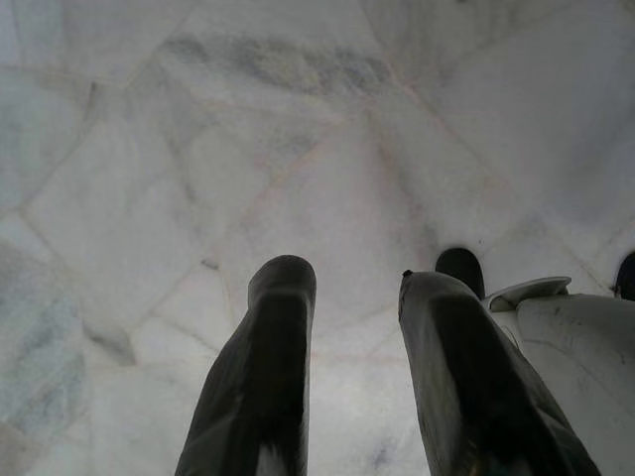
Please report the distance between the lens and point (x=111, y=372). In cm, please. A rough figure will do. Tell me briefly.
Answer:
In this image, the depth of point (x=111, y=372) is roughly 75 cm.
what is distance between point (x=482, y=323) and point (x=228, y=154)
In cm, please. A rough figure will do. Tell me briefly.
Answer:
The distance separating point (x=482, y=323) and point (x=228, y=154) is roughly 67 cm.
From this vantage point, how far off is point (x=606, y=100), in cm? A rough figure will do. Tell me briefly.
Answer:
The estimated depth of point (x=606, y=100) from the camera is 59 cm.
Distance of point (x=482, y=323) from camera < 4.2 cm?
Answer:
No.
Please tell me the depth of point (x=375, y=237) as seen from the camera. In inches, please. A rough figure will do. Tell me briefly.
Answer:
The range from the camera to point (x=375, y=237) is 26 in.
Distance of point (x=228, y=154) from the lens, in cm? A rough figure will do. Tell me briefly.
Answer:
The camera is separated from point (x=228, y=154) by 69 cm.
